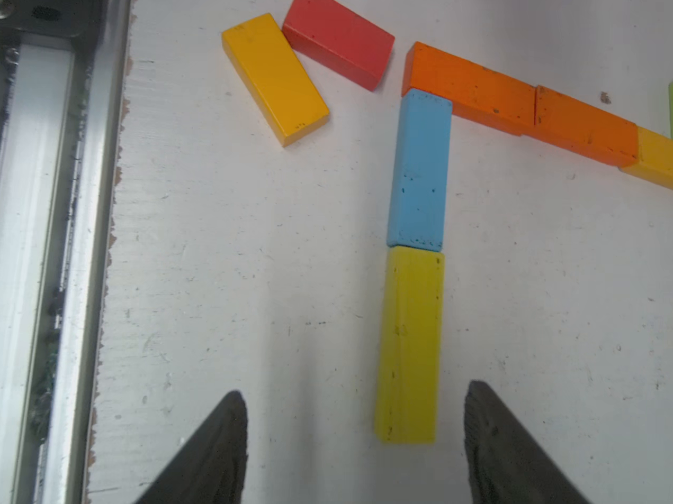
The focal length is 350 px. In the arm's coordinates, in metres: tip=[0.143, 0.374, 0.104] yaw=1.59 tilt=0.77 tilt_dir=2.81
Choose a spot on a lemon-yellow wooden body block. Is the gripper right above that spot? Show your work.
Lemon-yellow wooden body block: at (410, 342)
Spot straight below the gripper: (283, 360)
Error right in the image ≈ 0.062 m
Error up in the image ≈ 0.008 m
Image right, in the arm's axes = (cos(yaw), sin(yaw)) = (cos(1.59), sin(1.59)) = (-0.019, 1.000)
Image up, in the arm's axes = (-sin(yaw), cos(yaw)) = (-1.000, -0.019)
Move = error right * image right + error up * image up = 0.062 * (-0.019, 1.000) + 0.008 * (-1.000, -0.019) = (-0.009, 0.062) m
Goal = tip + move = (0.143, 0.374) + (-0.009, 0.062) = (0.134, 0.436) m
Length of the move = sqrt((-0.009)^2 + 0.062^2) = 0.063 m
Lined up (within 0.02 m)? 0.063 >= 0.02, so no
